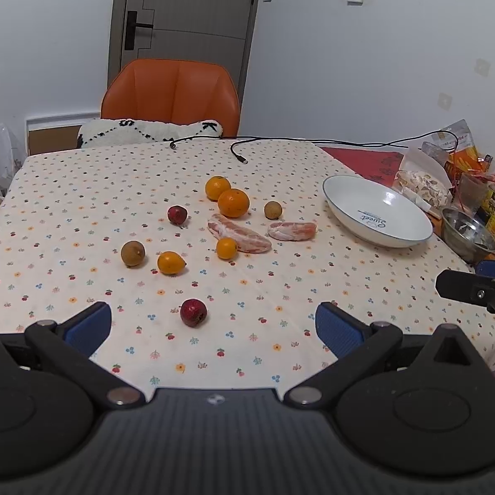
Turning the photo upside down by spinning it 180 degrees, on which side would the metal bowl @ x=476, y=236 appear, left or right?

left

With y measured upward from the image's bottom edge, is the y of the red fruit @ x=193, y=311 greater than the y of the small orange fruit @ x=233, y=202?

no

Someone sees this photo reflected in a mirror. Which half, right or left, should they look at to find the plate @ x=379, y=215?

left

